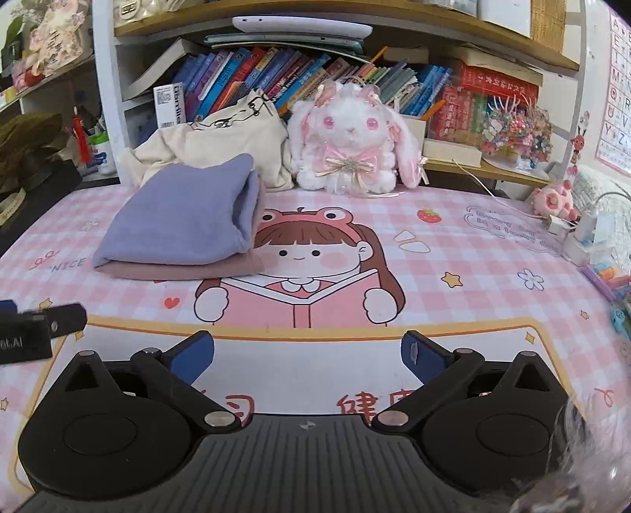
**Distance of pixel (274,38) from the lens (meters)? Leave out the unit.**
0.386

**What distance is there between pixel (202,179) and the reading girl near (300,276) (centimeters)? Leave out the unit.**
19.8

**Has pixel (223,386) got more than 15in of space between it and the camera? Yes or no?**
no

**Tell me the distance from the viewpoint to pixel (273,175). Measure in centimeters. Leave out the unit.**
44.4

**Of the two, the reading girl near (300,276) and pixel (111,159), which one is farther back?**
pixel (111,159)

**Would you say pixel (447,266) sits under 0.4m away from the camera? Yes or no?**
yes

